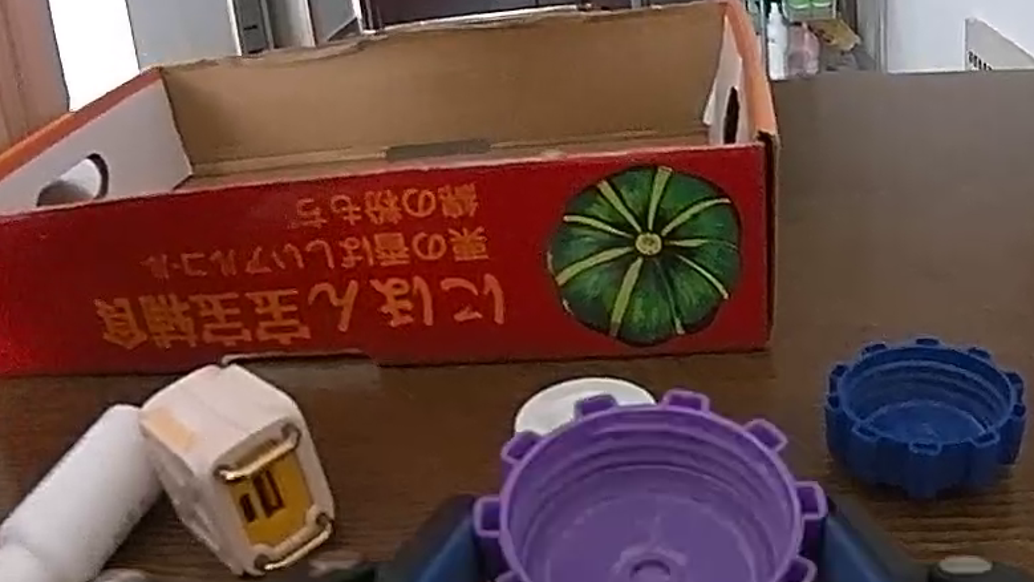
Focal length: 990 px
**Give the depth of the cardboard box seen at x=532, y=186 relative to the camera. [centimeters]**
Around 28.7 centimeters

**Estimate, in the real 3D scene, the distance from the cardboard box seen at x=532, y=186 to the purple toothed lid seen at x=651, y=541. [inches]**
Around 6.5 inches

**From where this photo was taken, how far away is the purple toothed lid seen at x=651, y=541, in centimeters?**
Around 13.8 centimeters

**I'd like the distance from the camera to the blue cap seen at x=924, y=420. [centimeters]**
Around 24.6 centimeters

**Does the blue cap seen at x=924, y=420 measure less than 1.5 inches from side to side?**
No

